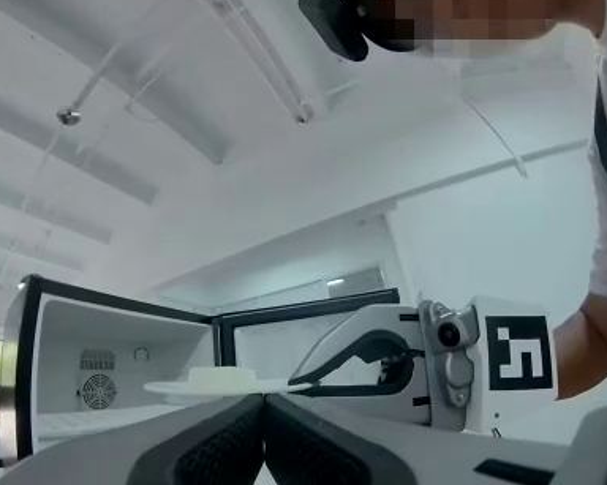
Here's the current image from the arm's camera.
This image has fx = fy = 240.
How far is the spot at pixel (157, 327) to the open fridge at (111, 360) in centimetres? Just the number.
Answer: 19
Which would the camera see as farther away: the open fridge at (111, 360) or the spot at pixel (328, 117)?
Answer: spot at pixel (328, 117)
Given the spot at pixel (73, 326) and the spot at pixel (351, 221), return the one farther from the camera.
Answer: spot at pixel (351, 221)
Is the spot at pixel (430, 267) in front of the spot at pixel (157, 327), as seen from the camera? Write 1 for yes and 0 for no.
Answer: 0
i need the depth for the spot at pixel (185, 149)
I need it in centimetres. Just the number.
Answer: 335
